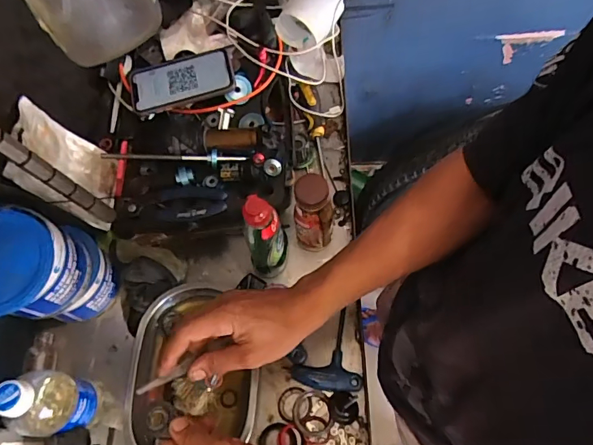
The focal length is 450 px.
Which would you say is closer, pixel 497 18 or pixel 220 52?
pixel 220 52

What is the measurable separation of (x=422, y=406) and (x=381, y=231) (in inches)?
8.07

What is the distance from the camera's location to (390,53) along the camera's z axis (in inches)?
35.40

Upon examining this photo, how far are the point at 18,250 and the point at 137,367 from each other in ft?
0.70

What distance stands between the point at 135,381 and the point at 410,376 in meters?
0.34

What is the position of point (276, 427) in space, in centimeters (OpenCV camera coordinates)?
(-2.4, 24.7, 55.0)

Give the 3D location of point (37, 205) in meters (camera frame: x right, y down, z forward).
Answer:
(-0.292, -0.019, 0.517)

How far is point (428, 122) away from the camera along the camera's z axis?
1135 mm

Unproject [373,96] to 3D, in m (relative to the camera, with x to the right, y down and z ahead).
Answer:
(0.179, -0.293, 1.031)

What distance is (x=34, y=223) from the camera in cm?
45.9

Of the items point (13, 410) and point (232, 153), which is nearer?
point (13, 410)

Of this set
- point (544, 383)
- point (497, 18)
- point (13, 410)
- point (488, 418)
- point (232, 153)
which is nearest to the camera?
point (544, 383)

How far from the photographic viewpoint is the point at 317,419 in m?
0.55

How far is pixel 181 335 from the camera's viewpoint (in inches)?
16.39

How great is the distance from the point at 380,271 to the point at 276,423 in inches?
9.59

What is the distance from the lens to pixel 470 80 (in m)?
1.00

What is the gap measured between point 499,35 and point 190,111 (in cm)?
65.3

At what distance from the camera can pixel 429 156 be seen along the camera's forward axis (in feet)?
3.41

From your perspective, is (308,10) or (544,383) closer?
(544,383)

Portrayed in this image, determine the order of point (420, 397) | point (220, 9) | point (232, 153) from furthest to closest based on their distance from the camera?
point (220, 9) > point (232, 153) > point (420, 397)

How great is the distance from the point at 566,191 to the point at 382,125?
0.90m

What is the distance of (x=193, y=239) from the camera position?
0.64 metres

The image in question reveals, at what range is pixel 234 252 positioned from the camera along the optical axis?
2.098 feet
